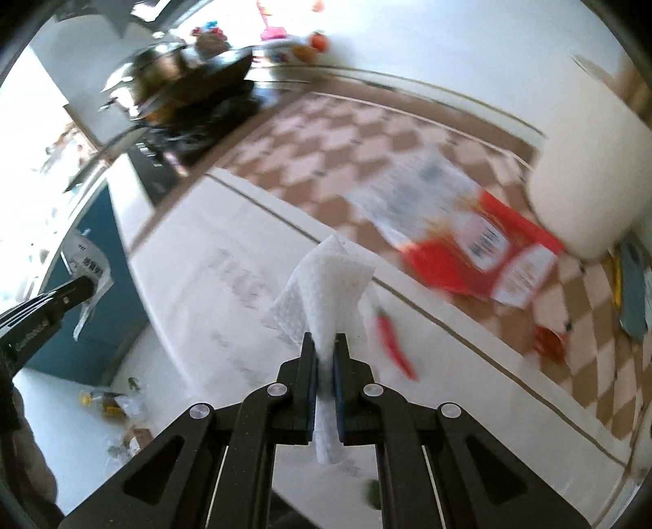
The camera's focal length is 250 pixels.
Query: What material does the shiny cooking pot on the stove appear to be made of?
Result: Metal
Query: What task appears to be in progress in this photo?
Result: The gripper appears to be holding a white paper towel over the counter, possibly to wipe it.
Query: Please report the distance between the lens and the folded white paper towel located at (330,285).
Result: ~11.9 cm
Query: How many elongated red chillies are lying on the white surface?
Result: One chilli
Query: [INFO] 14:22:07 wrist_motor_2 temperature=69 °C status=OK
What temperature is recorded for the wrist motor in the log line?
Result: 69 °C
